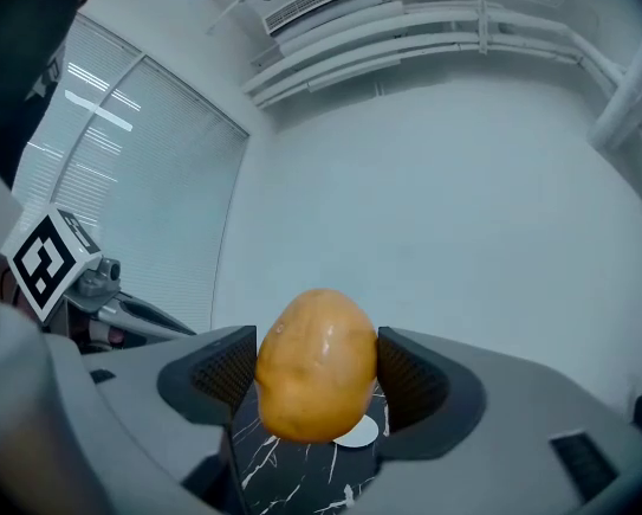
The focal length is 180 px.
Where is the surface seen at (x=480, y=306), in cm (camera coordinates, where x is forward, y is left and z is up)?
(70.2, -78.3, -25.6)

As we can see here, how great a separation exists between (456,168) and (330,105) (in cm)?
133.8

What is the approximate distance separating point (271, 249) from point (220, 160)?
2.739 feet

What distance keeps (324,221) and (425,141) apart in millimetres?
885

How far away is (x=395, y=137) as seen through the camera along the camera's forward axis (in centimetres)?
104.3

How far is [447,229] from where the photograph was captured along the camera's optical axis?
0.83 m

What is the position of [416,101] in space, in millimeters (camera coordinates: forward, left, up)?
(998, -766, 1211)

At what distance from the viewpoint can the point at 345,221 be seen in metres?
1.11

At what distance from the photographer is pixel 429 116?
3.087 feet

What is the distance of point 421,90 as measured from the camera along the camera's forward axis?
0.98 m

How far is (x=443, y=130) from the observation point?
0.89 meters

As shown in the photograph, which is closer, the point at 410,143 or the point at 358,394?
the point at 358,394

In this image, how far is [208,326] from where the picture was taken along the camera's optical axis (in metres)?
1.13

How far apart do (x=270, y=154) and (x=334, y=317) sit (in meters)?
1.95

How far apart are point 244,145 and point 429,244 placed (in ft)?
5.48

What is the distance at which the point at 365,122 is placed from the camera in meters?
1.18

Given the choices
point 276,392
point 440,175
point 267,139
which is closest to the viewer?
point 276,392

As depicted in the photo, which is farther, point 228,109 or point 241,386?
point 228,109

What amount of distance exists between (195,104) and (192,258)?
120.6cm

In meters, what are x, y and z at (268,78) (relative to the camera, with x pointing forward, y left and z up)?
(1.148, 0.487, 1.638)

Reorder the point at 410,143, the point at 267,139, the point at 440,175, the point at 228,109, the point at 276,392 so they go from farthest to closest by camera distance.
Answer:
1. the point at 267,139
2. the point at 228,109
3. the point at 410,143
4. the point at 440,175
5. the point at 276,392

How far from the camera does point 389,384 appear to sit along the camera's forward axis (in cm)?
7.5

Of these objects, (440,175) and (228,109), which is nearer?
(440,175)
